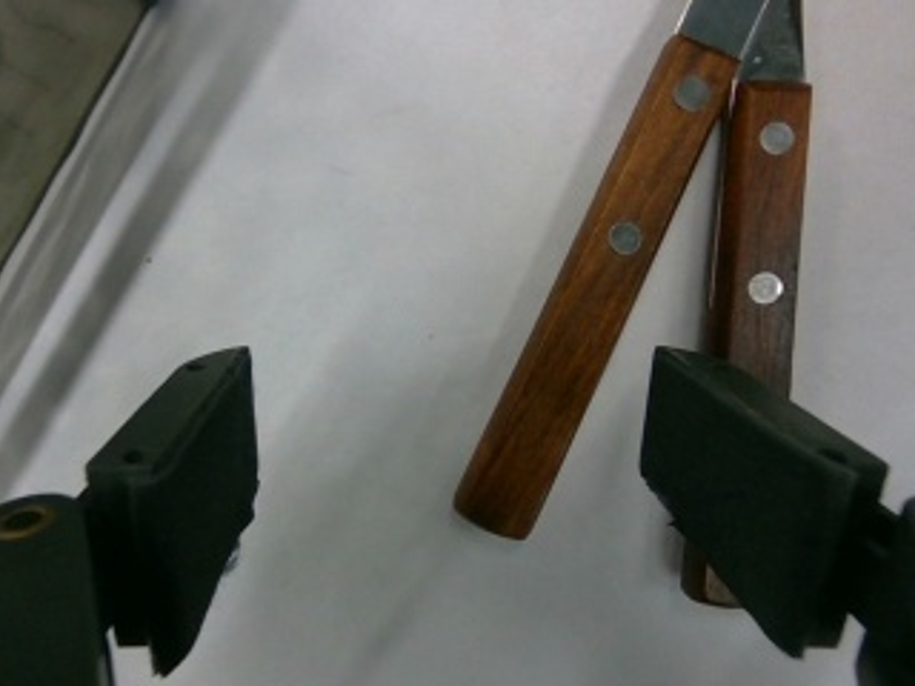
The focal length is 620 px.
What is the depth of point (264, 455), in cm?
13.2
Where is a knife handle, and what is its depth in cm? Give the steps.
Pixel: (507, 478)
Endpoints: (487, 526), (704, 48)
Size in the image = √((704 − 487)² + (526 − 48)²) = 525 px
Actual size ≈ 9.7 cm
Depth = focal length × actual size ÷ size in the image = 620 × 9.7 ÷ 525 = 11.5 cm
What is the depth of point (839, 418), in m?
0.12
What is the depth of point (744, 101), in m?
0.11
